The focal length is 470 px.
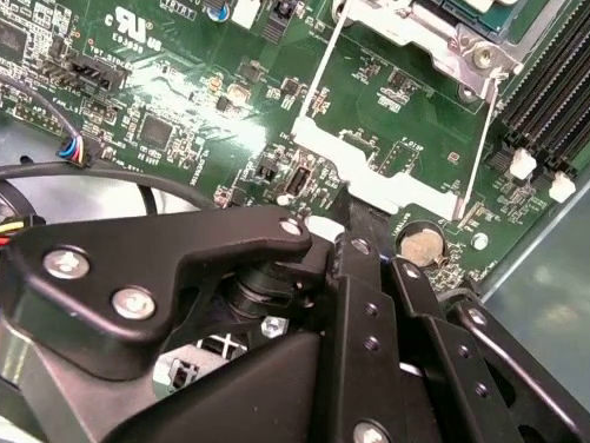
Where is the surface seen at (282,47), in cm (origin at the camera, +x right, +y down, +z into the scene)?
(-0.4, -6.4, 17.4)

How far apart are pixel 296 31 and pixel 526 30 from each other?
0.272ft

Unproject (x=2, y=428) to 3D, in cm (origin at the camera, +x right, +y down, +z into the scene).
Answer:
(-10.1, 7.2, 16.3)

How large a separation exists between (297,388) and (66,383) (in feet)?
0.111

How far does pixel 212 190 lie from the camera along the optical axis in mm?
203

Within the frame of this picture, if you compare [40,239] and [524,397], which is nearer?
[40,239]

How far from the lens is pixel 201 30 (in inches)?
6.80

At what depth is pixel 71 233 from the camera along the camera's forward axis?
7.9 cm

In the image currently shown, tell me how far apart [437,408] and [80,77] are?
16.2cm

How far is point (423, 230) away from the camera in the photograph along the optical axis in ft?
0.659

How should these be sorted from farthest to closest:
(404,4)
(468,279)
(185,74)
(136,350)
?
(468,279) → (185,74) → (404,4) → (136,350)

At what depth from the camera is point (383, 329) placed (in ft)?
0.293

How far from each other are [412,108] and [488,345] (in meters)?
0.104

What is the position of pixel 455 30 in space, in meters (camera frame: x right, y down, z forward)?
(0.057, -0.068, 0.164)

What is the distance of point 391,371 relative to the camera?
0.078m

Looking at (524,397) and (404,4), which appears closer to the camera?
(524,397)

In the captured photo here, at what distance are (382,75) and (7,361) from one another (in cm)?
15.0

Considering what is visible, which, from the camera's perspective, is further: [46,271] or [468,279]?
[468,279]

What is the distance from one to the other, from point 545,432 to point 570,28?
142 mm

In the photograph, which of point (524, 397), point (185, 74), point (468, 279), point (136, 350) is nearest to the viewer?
point (136, 350)

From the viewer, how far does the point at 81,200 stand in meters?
0.224

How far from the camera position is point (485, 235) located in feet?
0.681

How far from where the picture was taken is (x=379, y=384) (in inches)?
2.89
